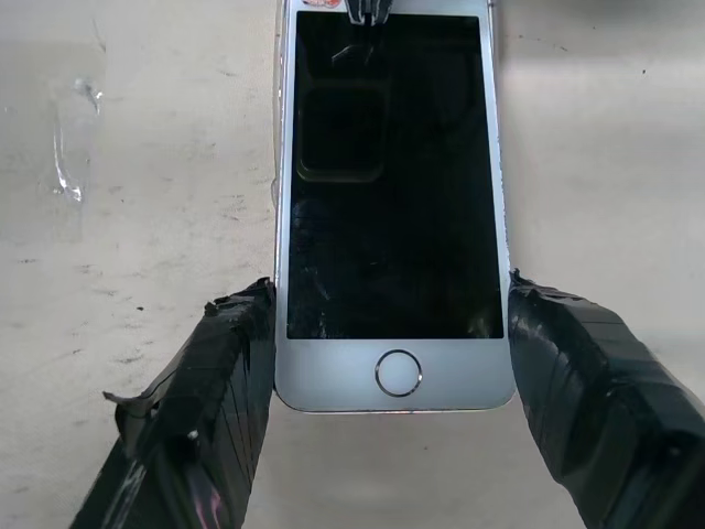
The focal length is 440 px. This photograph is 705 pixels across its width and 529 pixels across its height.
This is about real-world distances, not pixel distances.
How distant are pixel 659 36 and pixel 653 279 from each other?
71 millimetres

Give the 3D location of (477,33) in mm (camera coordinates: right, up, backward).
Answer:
(35, 63, -117)

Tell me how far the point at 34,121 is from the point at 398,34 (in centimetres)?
10.1

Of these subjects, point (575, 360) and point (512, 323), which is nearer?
point (575, 360)

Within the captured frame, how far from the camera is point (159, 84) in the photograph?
0.12 m

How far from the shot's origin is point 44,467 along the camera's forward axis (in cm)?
10.8

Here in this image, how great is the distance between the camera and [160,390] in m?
0.06

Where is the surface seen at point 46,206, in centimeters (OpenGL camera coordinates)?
(-8.1, 1.5, -11.6)

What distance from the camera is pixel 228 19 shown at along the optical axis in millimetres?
121

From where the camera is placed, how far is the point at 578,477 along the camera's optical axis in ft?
0.22

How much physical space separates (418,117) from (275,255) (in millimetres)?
50

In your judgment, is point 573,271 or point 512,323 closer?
point 512,323

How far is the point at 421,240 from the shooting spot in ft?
0.34

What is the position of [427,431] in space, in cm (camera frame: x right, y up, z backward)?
(2.0, -4.2, -11.0)

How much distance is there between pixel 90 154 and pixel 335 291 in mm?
78

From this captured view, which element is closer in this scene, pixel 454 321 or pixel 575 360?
pixel 575 360

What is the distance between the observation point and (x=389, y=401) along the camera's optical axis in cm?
9.6

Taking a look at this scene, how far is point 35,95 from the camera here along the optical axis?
4.64 inches

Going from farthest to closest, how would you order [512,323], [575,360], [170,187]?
[170,187] → [512,323] → [575,360]

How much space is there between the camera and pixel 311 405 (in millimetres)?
96

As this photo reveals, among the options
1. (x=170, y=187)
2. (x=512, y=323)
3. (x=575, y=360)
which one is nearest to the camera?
(x=575, y=360)

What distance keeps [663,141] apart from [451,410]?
9.9 cm
